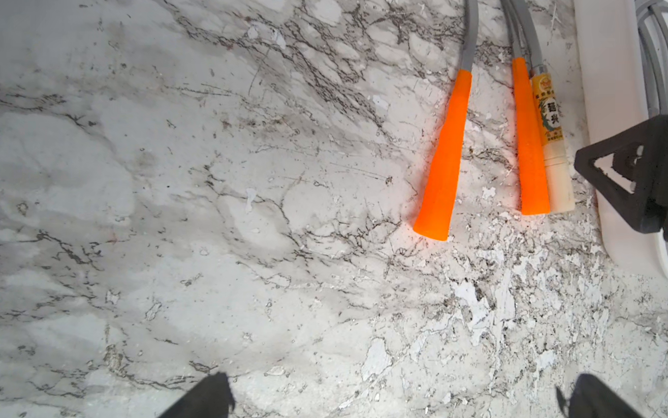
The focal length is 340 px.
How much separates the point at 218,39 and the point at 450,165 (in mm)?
195

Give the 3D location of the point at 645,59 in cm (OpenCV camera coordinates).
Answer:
(37.3, -16.8, 34.7)

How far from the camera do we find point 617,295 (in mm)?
334

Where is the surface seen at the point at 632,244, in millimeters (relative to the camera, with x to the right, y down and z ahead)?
(286, 32, 285)

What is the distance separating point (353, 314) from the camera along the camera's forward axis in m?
0.269

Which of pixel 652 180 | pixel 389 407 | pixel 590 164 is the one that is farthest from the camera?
pixel 389 407

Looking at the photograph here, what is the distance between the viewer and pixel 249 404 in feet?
0.827

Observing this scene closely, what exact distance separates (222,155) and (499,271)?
9.88 inches

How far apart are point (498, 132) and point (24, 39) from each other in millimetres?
347

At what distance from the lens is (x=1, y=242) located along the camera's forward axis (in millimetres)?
227

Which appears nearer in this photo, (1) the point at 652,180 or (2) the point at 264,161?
(1) the point at 652,180

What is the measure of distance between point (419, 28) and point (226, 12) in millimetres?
156

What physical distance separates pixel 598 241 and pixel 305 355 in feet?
1.055

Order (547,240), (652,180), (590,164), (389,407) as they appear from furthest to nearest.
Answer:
(547,240) > (389,407) > (590,164) > (652,180)

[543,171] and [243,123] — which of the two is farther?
[543,171]

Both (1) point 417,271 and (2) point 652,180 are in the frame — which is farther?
(1) point 417,271

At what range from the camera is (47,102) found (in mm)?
234

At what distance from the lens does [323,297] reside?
10.43 inches

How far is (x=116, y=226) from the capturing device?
0.784ft

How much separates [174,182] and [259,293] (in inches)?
3.54

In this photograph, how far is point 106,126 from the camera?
23.9 cm

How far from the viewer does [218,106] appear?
25.3cm

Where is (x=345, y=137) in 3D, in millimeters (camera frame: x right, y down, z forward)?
(11, -53, 272)
